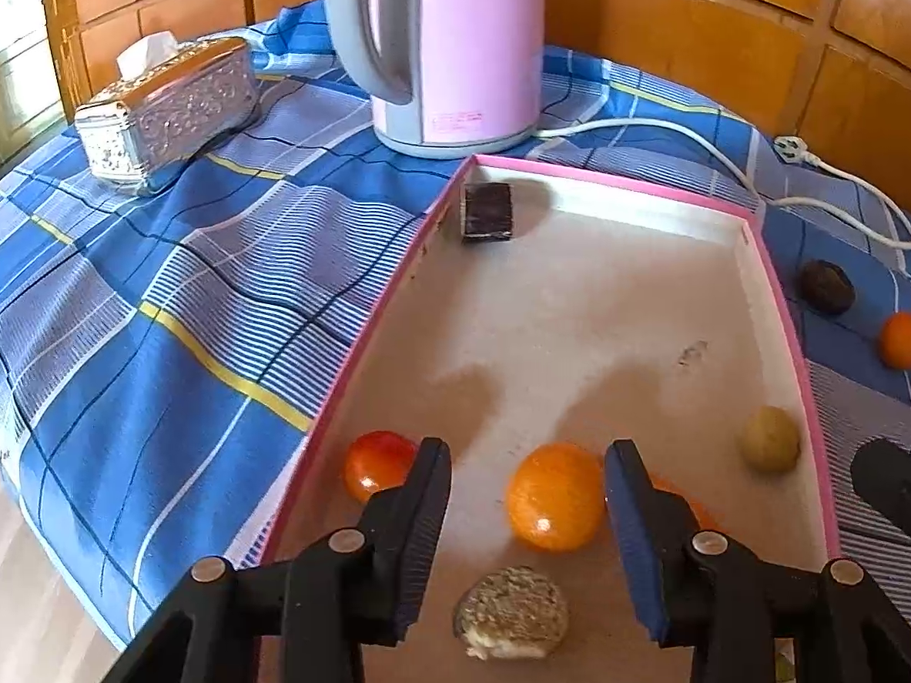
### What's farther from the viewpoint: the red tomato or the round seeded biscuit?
red tomato

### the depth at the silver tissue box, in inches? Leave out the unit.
11.5

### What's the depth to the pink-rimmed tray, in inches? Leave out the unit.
9.2

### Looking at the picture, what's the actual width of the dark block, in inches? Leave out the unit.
1.1

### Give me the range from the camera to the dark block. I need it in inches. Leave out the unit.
9.7

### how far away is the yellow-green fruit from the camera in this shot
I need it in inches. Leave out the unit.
6.7

